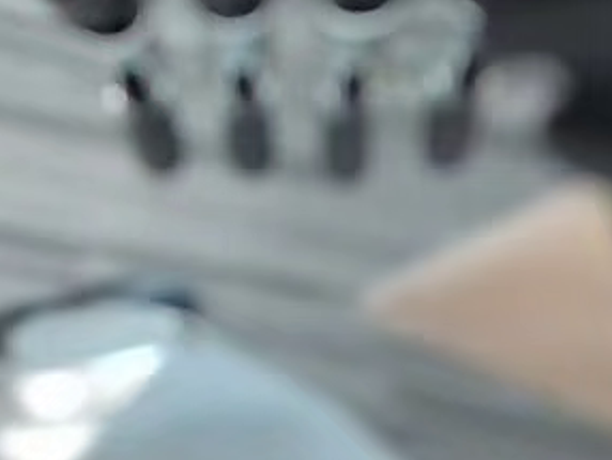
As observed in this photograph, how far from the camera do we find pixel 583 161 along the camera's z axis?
0.096m

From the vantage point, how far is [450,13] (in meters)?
0.114

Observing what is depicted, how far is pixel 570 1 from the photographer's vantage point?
0.083 m

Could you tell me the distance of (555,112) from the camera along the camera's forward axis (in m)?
0.094

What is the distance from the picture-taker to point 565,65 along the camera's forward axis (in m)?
0.090

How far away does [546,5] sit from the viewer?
85 millimetres

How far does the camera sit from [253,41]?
0.118m

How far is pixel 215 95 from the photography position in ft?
0.552

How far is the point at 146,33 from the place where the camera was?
0.121 metres
